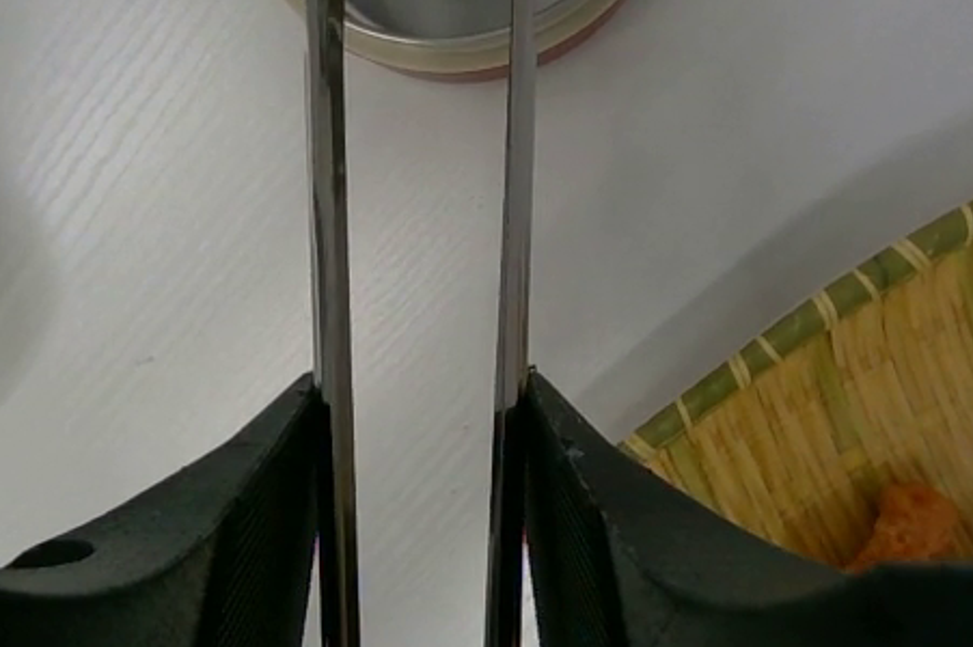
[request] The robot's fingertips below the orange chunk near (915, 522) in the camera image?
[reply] no
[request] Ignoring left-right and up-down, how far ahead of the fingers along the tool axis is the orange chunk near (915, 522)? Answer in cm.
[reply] 1.0 cm
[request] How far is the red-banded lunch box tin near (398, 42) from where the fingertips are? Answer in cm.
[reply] 9.3 cm
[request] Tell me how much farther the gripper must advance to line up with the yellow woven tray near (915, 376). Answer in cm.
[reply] 4.6 cm
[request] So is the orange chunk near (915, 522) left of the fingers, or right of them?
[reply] right
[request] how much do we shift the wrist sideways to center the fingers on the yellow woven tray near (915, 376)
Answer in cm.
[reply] right 13.5 cm
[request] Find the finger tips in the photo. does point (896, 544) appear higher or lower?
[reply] lower
